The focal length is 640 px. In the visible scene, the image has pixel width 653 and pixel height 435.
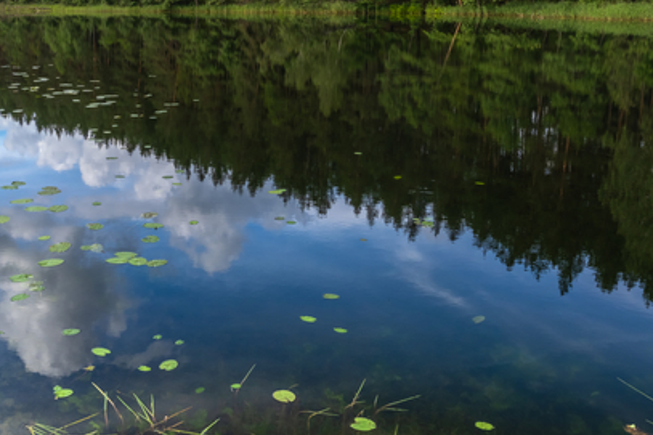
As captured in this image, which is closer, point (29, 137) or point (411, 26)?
point (29, 137)

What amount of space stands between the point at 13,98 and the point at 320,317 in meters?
12.1

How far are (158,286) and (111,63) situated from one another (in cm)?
1813

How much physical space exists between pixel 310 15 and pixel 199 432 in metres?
49.4

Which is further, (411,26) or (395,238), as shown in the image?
(411,26)

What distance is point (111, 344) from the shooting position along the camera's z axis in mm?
4412

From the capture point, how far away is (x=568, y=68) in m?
20.4

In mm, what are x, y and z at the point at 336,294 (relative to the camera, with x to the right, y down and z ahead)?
(7, 607, 5609)

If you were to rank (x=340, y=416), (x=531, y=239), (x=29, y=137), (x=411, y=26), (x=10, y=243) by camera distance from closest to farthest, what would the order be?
(x=340, y=416) < (x=10, y=243) < (x=531, y=239) < (x=29, y=137) < (x=411, y=26)

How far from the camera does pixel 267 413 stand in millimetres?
3869

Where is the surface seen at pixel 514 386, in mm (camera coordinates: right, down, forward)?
(1071, 1003, 4546)

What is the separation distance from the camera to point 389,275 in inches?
240

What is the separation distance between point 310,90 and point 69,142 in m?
7.29

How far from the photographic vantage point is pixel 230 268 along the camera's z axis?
5915 millimetres

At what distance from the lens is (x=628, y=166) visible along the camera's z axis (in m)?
10.3

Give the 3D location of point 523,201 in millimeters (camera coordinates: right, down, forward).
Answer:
(2194, -261, 8460)

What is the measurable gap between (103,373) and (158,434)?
76 centimetres

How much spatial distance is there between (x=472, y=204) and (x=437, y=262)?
1943 mm

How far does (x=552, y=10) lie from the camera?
43087 mm

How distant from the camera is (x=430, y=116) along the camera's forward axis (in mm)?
13295

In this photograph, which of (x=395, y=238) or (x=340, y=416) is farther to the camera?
(x=395, y=238)

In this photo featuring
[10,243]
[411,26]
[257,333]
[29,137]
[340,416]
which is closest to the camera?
[340,416]

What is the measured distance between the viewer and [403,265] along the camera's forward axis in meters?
6.34
